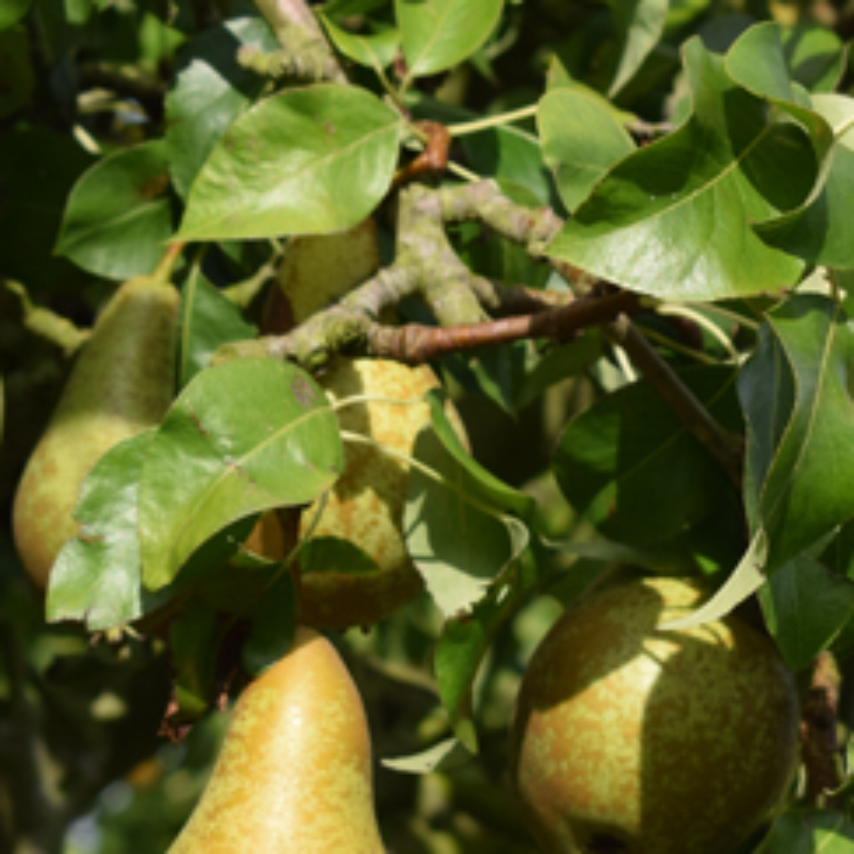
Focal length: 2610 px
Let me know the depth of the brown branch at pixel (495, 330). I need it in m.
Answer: The brown branch at pixel (495, 330) is at a depth of 0.573m.
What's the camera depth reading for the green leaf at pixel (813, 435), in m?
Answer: Seen from the camera, the green leaf at pixel (813, 435) lies at a depth of 0.527m.
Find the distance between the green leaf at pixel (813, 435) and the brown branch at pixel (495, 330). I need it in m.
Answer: The straight-line distance between the green leaf at pixel (813, 435) and the brown branch at pixel (495, 330) is 0.087m.
